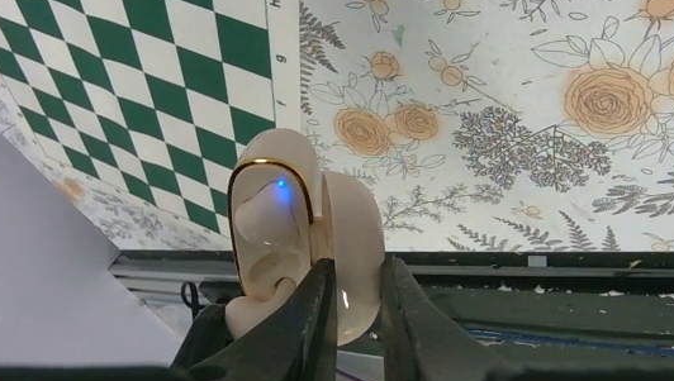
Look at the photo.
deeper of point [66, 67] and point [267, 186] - point [66, 67]
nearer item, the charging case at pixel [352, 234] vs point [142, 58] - the charging case at pixel [352, 234]
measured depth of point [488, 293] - 0.411 metres
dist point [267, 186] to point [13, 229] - 0.687 metres
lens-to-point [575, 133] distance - 0.278 metres
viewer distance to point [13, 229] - 0.705 metres
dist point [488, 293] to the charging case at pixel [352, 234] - 0.293 metres
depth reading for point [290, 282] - 0.158 metres
